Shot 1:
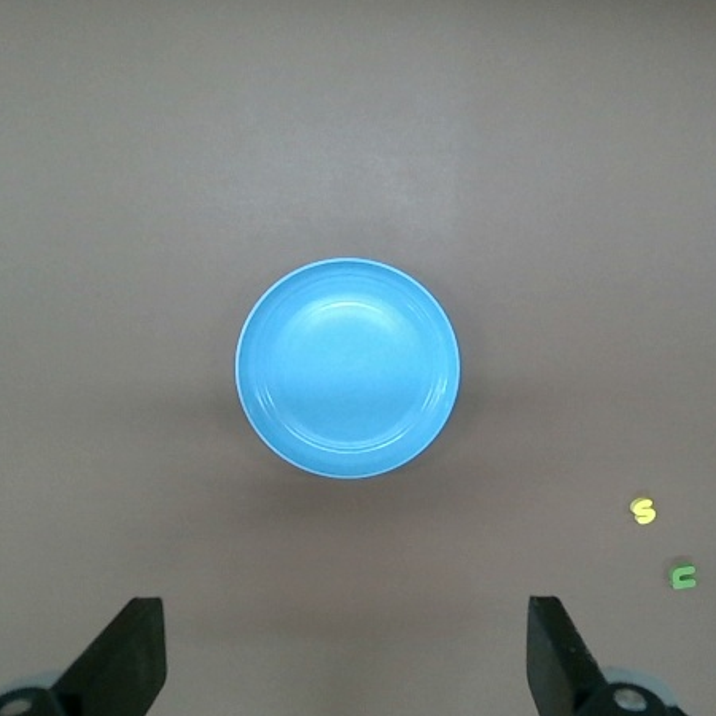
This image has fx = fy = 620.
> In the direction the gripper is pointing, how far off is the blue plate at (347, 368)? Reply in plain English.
Around 0.407 metres forward.
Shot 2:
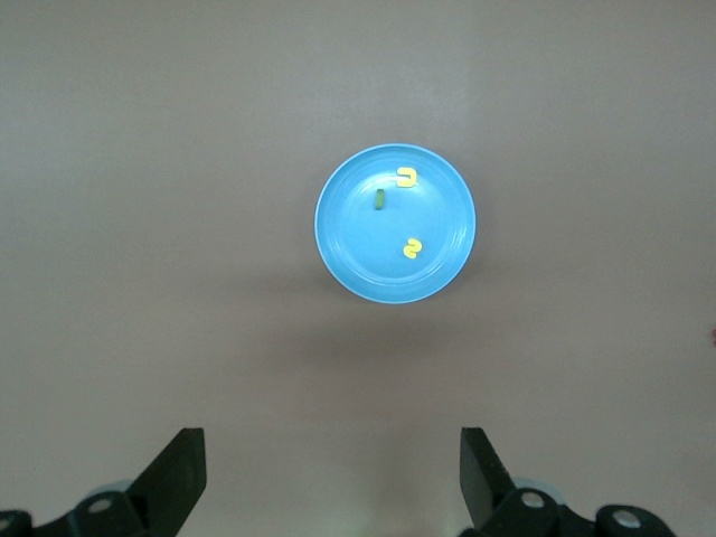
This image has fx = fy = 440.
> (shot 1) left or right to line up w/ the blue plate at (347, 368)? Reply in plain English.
Left, as far as I can tell.
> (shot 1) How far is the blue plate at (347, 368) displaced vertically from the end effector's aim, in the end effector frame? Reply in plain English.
Around 0.035 metres up, I think.
